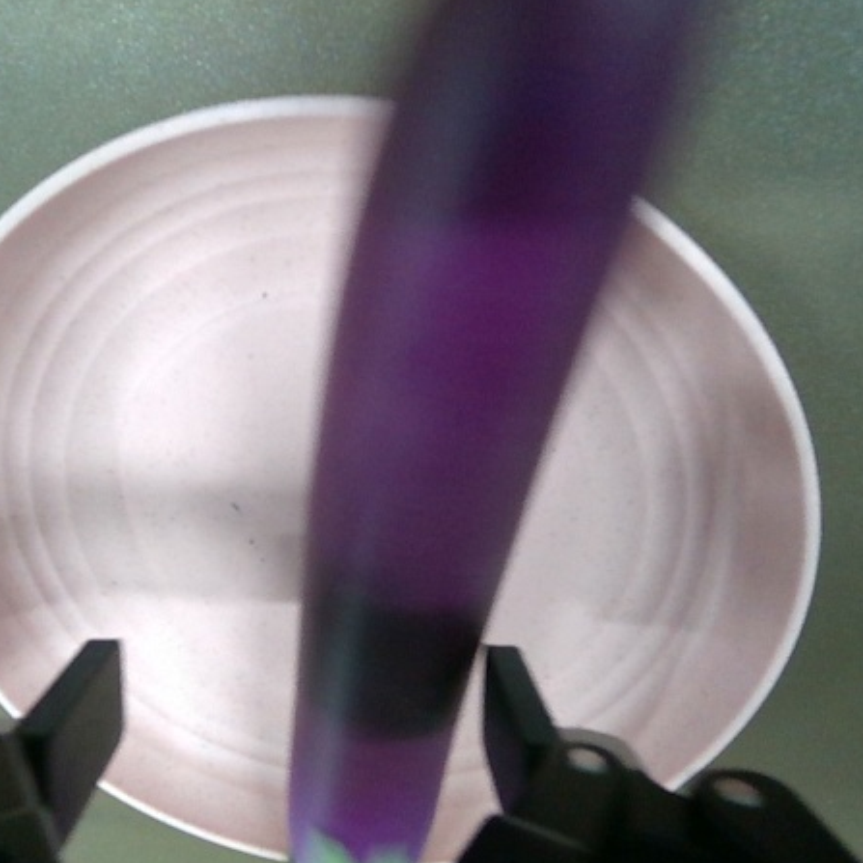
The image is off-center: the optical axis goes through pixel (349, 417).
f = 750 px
In the camera frame (x forward, y right, z down), what are the coordinates of the purple eggplant if the origin is placed at the point where the gripper's fingertips meet? Use cm.

[-2.5, 3.8, -7.1]

